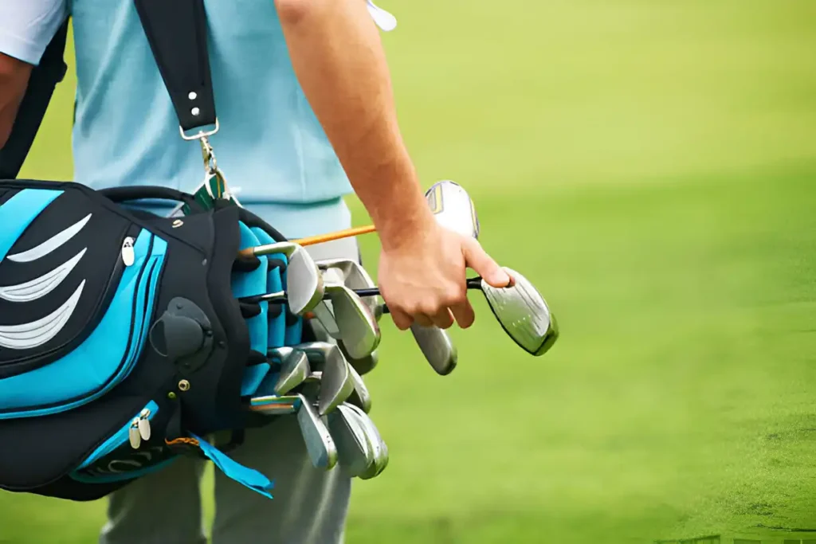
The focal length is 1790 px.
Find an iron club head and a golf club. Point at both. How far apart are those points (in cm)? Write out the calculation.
Iron club head: pixel (298, 275), depth ≈ 177.4 cm
Golf club: pixel (515, 311), depth ≈ 183.3 cm
Gap across the image ≈ 22.2 cm
Depth gap = 183.3 - 177.4 = 5.9 cm
Total distance = √(gap across the image² + depth gap²) = √(22.2² + 5.9²) = 23.0 cm
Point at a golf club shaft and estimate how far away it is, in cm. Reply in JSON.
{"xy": [358, 292], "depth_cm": 188.3}
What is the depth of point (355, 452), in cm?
187.9
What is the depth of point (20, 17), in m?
1.790
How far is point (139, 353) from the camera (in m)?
1.786
